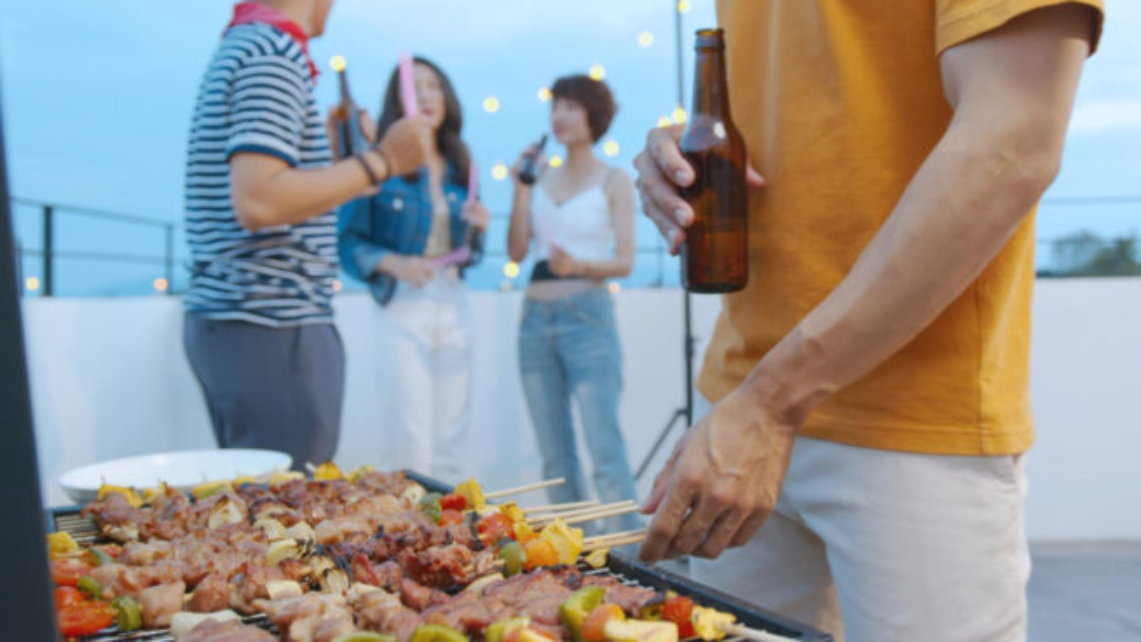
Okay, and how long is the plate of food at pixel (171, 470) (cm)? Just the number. 24.6
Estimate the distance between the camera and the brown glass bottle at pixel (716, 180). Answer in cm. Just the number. 102.1
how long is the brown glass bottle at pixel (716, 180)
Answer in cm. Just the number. 23.0
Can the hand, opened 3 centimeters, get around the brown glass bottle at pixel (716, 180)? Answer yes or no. no
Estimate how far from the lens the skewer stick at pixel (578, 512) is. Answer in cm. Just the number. 104.3
